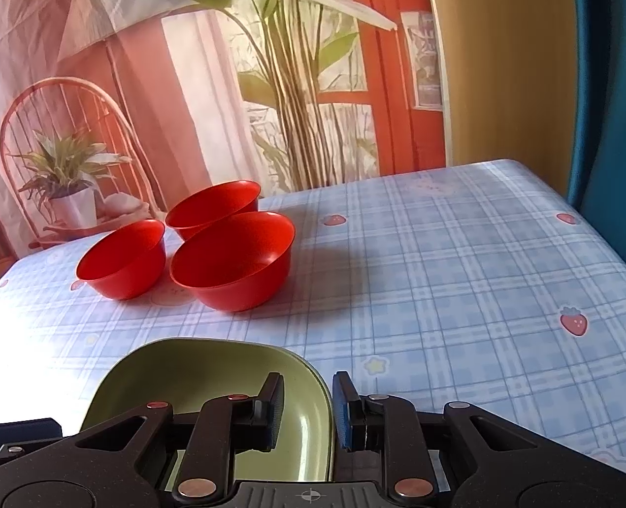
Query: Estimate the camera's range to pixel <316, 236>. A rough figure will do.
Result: around 16 inches
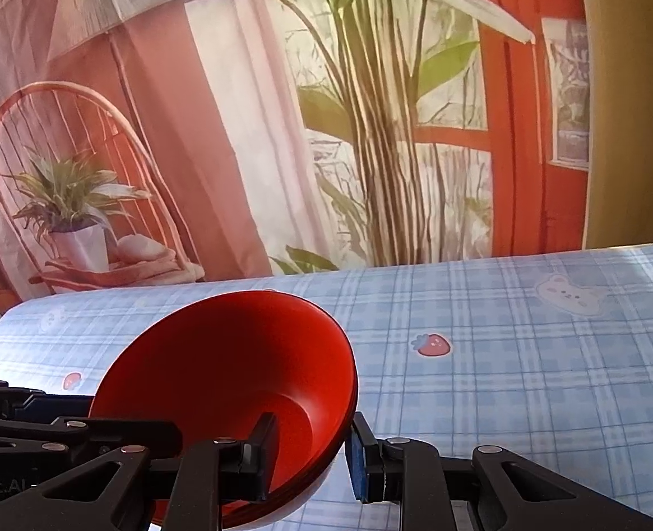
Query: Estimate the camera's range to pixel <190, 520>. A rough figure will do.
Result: around 2 inches
